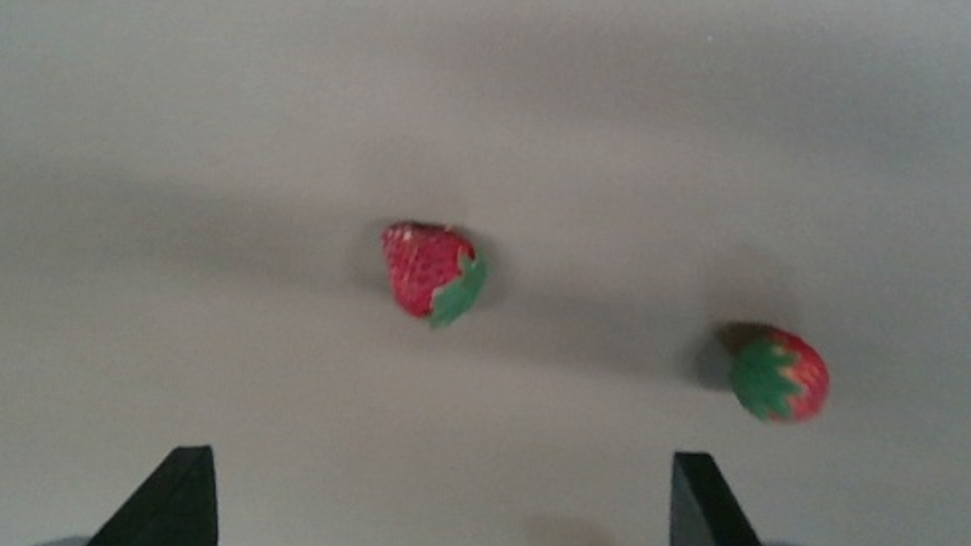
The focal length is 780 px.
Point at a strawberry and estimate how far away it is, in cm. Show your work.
Location: (438, 269)
Opposite edges: (426, 224), (450, 321)
Span in pixels = √((450 - 426)² + (321 - 224)²) = 100 px
Real span ≈ 3.3 cm
Depth = focal length × real span / span in pixels = 780 × 3.3 / 100 = 25.7 cm
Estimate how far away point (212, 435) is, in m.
0.295
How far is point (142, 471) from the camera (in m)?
0.300
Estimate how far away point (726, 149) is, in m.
0.257
